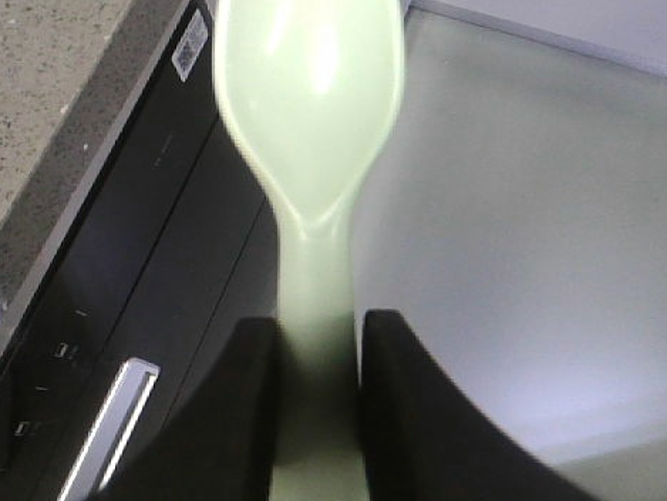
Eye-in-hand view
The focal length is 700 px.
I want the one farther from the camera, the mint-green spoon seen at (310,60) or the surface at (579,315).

Looks like the surface at (579,315).

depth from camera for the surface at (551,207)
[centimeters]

The surface at (551,207) sits about 113.1 cm away.

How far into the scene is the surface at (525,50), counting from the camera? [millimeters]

Approximately 1209 mm.

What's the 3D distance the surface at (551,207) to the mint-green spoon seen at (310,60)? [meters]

It's about 1.072 m.

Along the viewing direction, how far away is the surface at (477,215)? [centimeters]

That's 113.8 cm.

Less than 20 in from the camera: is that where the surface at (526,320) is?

no

